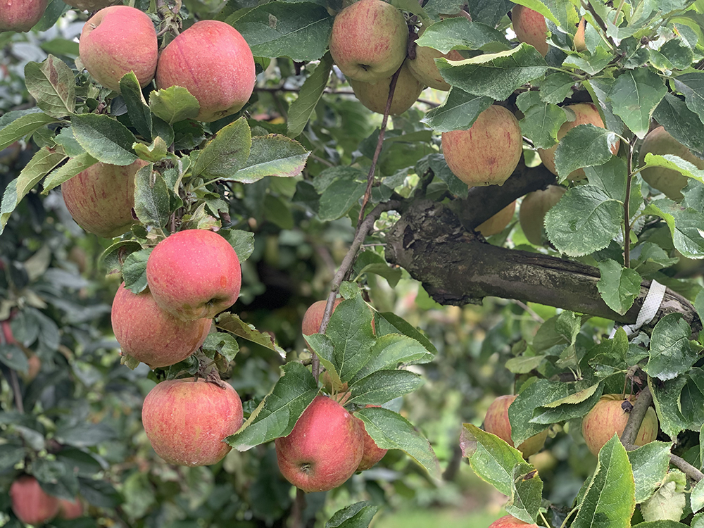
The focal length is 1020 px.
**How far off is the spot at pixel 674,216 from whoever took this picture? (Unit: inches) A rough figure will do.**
About 31 in

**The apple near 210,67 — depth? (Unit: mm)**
About 770 mm

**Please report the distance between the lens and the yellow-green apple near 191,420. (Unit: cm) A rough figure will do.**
About 75 cm

